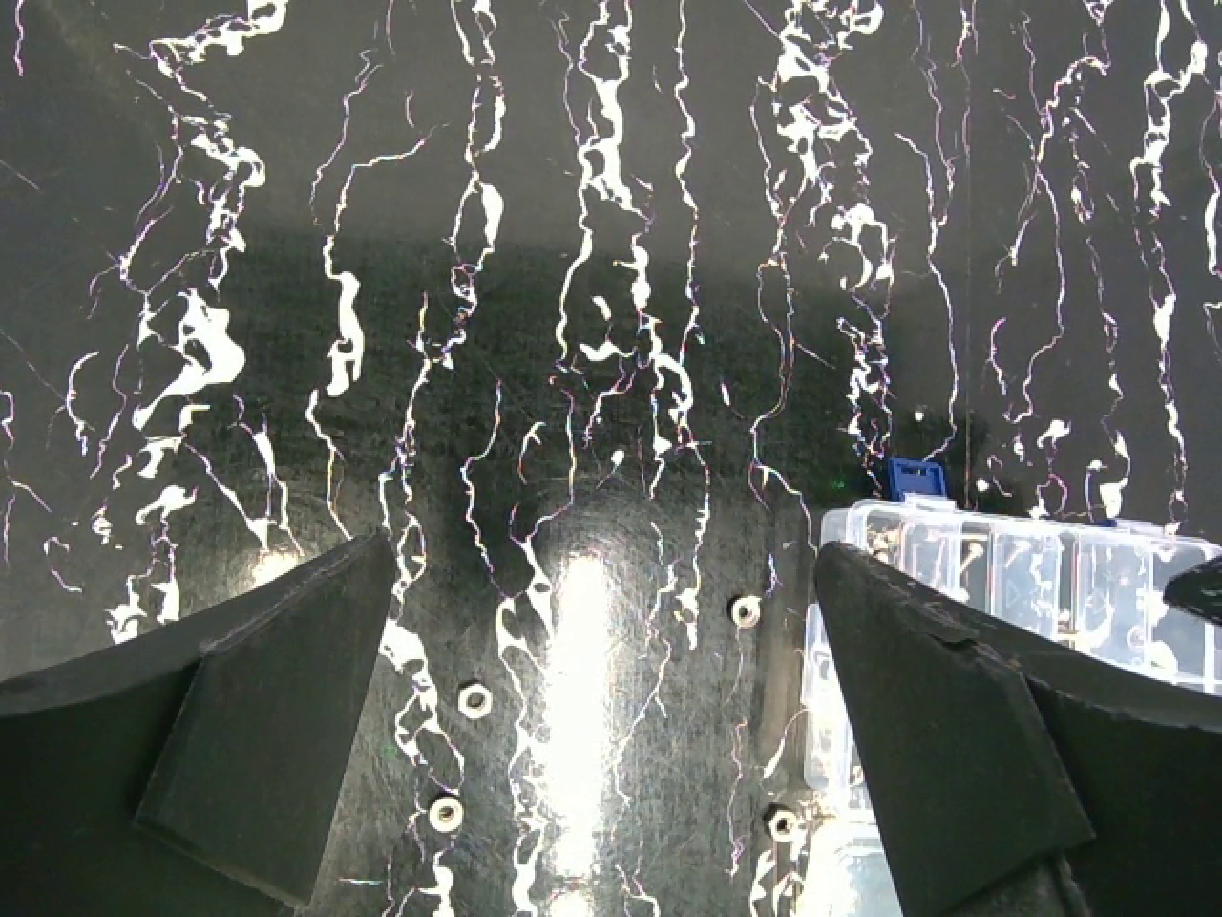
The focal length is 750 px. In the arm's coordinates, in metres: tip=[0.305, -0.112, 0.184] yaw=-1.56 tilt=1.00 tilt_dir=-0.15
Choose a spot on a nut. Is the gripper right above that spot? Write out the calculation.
Nut: pixel (472, 696)
Spot straight below the gripper: (512, 556)
Error right in the image ~ -0.016 m
Error up in the image ~ -0.058 m
Image right, in the arm's axes = (cos(yaw), sin(yaw)) = (cos(-1.56), sin(-1.56)) = (0.011, -1.000)
Image up, in the arm's axes = (-sin(yaw), cos(yaw)) = (1.000, 0.011)
Move = error right * image right + error up * image up = -0.016 * (0.011, -1.000) + (-0.058) * (1.000, 0.011) = (-0.058, 0.015) m
Goal = tip + move = (0.305, -0.112) + (-0.058, 0.015) = (0.247, -0.097) m
Distance to move = sqrt((-0.058)**2 + 0.015**2) = 0.060 m
Lined up (within 0.02 m)? 0.060 >= 0.02, so no
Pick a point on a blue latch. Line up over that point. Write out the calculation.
Blue latch: pixel (909, 476)
Spot straight below the gripper: (512, 556)
Error right in the image ~ 0.179 m
Error up in the image ~ 0.037 m
Image right, in the arm's axes = (cos(yaw), sin(yaw)) = (cos(-1.56), sin(-1.56)) = (0.011, -1.000)
Image up, in the arm's axes = (-sin(yaw), cos(yaw)) = (1.000, 0.011)
Move = error right * image right + error up * image up = 0.179 * (0.011, -1.000) + 0.037 * (1.000, 0.011) = (0.039, -0.179) m
Goal = tip + move = (0.305, -0.112) + (0.039, -0.179) = (0.344, -0.291) m
Distance to move = sqrt(0.039**2 + (-0.179)**2) = 0.183 m
Lined up before the move (within 0.02 m)? 0.183 >= 0.02, so no
